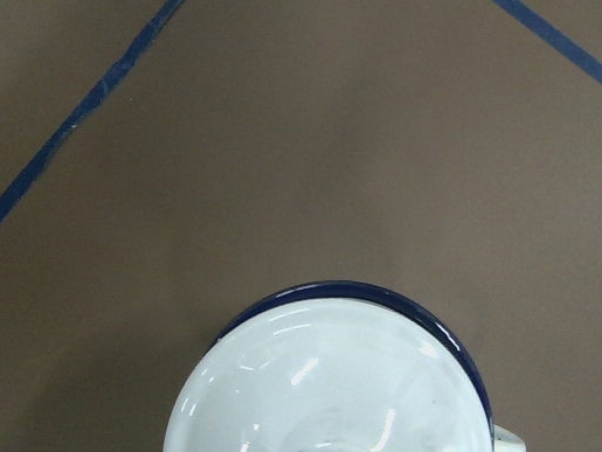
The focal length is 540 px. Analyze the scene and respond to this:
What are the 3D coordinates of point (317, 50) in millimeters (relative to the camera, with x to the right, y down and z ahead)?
(9, -97, 304)

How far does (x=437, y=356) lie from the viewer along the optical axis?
164 millimetres

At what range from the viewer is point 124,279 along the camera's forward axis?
289 mm

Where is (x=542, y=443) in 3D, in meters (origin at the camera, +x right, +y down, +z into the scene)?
(0.128, 0.115, 0.285)

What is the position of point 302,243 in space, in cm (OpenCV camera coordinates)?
(0.1, 0.9, 29.3)

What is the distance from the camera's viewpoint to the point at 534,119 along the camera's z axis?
302 mm

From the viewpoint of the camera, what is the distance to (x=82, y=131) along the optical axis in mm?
297

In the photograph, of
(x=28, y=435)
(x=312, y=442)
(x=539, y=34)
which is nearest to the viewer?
(x=312, y=442)

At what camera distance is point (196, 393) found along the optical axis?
16.0 centimetres

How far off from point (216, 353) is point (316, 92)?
0.183 meters

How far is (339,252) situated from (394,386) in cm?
13.9

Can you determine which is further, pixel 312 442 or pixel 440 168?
pixel 440 168

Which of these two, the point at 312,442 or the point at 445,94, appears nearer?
the point at 312,442

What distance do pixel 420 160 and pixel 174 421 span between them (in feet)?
0.642

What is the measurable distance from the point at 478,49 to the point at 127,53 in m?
0.194

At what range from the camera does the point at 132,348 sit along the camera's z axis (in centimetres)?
28.6

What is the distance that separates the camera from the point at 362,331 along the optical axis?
0.528 feet

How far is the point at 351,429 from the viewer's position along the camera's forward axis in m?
0.152

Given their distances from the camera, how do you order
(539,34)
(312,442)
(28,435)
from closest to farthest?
(312,442), (28,435), (539,34)

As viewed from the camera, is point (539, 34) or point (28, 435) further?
point (539, 34)

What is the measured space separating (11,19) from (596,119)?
329 millimetres

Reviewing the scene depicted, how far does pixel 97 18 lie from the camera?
0.304m

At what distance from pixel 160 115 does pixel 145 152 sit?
2.2 cm
